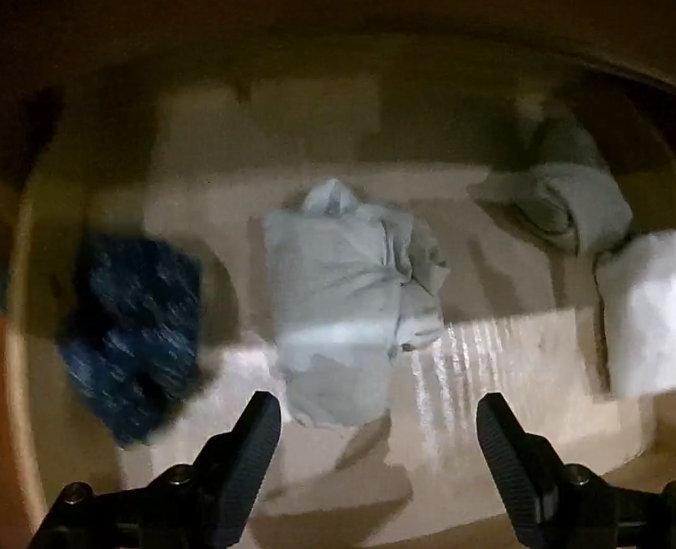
Find the distance between the spot at column 578, row 250 and the camera. Answer in centimetres. Tell me briefly.
Answer:
Close to 19.5 cm.
From the viewpoint of this shot, is the spot at column 65, row 411 under 10 cm away? Reply YES or NO.
Answer:
NO
i need the depth for the spot at column 343, row 536
Answer in centimetres. Tell me briefly.
Answer:
It's 17.0 cm away.
At what distance from the camera does the spot at column 240, row 306 appear, in centimetres? Tell me briefly.
Answer:
Estimated at 19.7 cm.
What is the direct line distance between the spot at column 240, row 306 and the spot at column 195, row 428, in centimetres? Tell me briefly.
Answer:
Just about 7.0 cm.
What's the distance from my viewpoint to the spot at column 265, row 240, in centimetres? Tell me briefly.
Answer:
I'd say 18.7 cm.
how far away is the spot at column 572, row 169 from the camera in this shot
Answer in centimetres. Tell me briefly.
Answer:
It's roughly 19.6 cm from the lens.
Camera distance of the spot at column 195, row 428, in centimetres? Tell me briefly.
Answer:
Close to 18.1 cm.
